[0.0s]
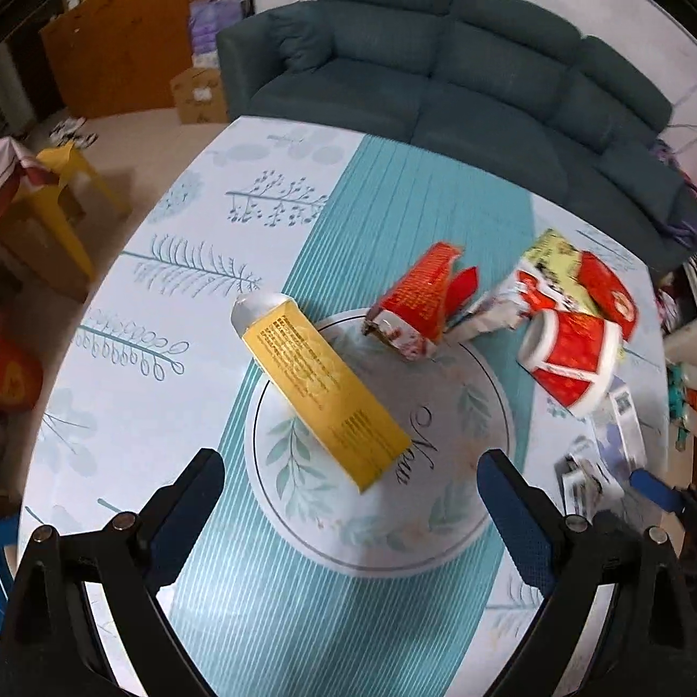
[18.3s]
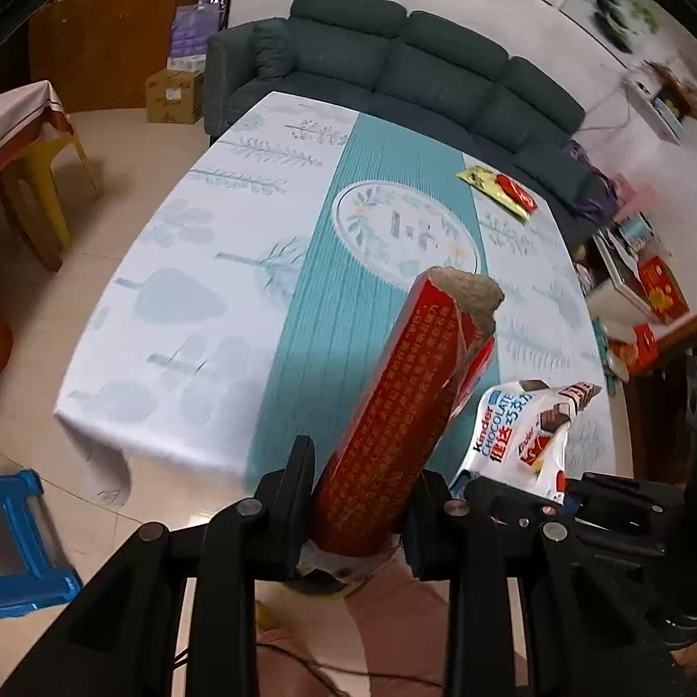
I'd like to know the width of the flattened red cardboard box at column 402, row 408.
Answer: ~2.2 cm.
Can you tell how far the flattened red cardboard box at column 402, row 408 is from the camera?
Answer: ~7.7 cm.
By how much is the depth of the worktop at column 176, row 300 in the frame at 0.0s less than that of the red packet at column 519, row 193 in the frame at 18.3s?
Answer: 25.1 cm.
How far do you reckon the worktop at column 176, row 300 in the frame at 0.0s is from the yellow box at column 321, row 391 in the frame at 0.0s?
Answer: ~16.0 cm.
